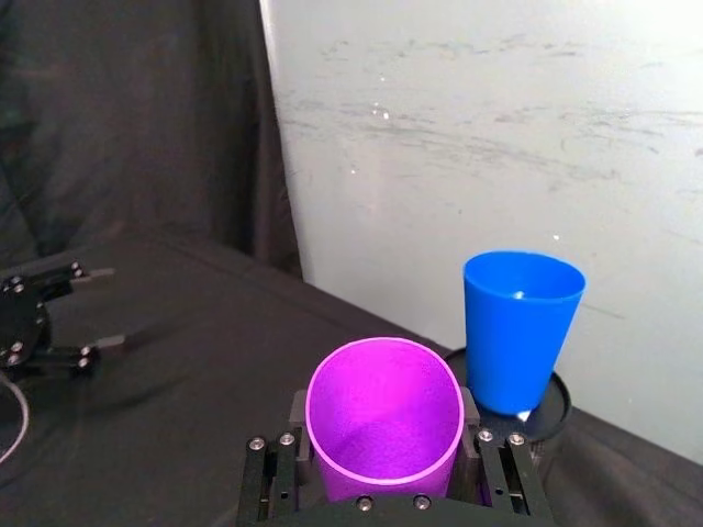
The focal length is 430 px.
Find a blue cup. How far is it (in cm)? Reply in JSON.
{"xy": [509, 343], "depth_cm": 22.4}
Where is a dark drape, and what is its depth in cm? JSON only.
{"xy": [137, 114], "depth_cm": 73.4}
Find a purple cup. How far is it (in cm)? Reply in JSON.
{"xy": [385, 405], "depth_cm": 17.2}
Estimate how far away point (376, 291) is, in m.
0.94
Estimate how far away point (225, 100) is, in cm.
82.5
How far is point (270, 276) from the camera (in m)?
0.62
